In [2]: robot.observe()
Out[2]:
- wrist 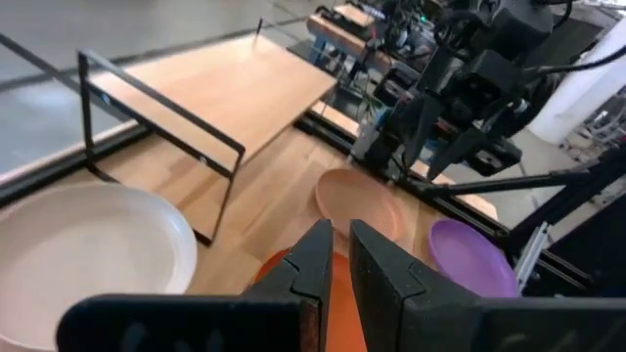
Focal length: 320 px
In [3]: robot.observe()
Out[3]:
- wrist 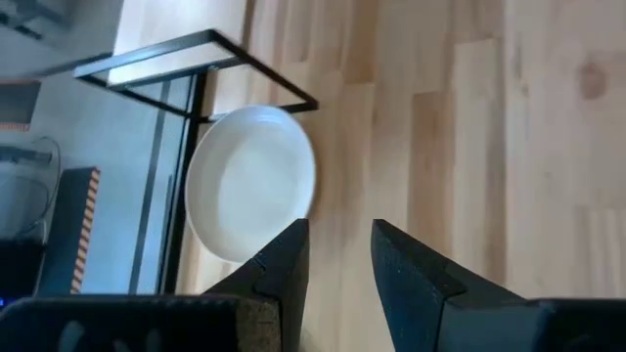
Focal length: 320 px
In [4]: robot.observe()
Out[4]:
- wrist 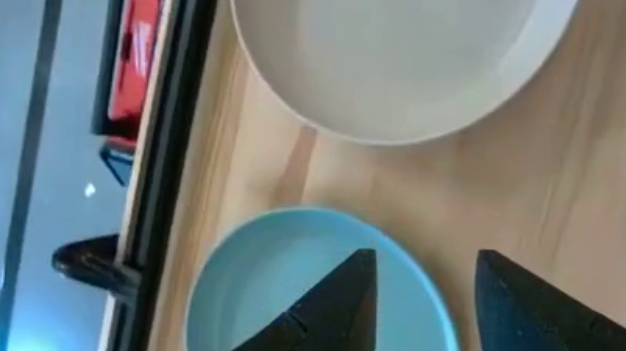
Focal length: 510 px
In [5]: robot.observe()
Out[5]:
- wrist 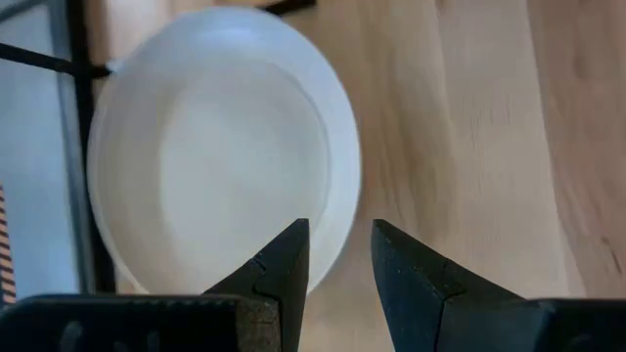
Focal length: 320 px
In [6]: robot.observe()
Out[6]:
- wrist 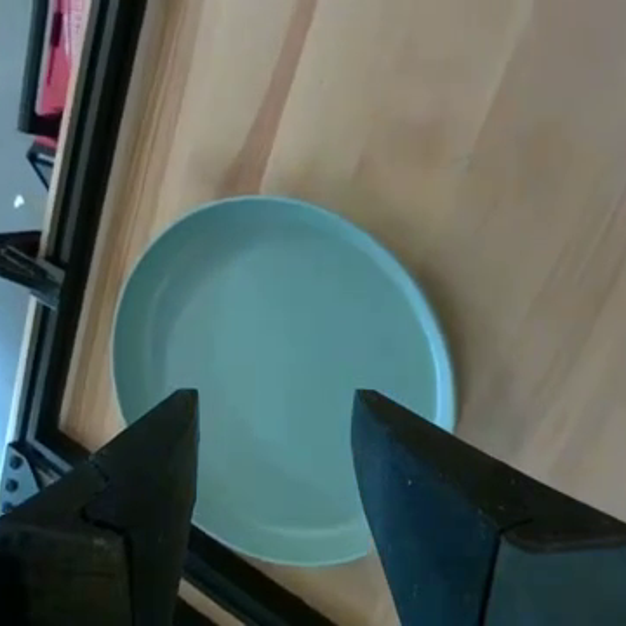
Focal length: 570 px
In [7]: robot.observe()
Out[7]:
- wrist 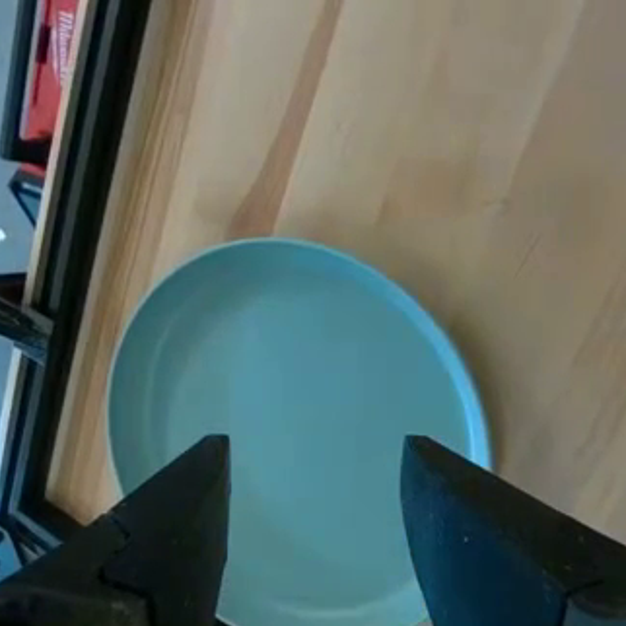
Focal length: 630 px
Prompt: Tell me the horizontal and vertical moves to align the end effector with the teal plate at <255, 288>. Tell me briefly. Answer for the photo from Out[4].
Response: Correction is 9.8 cm left and 12.4 cm down.

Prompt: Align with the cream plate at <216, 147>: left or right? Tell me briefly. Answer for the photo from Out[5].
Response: That's left.

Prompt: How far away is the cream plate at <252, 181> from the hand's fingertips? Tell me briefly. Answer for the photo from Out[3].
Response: It's 32.6 cm.

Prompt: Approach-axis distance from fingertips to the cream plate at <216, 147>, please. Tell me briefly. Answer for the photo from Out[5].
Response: About 12.9 cm.

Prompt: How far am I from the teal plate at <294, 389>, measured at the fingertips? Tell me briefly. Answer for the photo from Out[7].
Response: 17.9 cm.

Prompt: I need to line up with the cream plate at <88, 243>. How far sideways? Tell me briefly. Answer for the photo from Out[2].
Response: 27.4 cm left or so.

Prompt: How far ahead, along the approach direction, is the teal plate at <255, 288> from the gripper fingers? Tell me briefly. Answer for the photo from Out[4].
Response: Close to 19.7 cm.

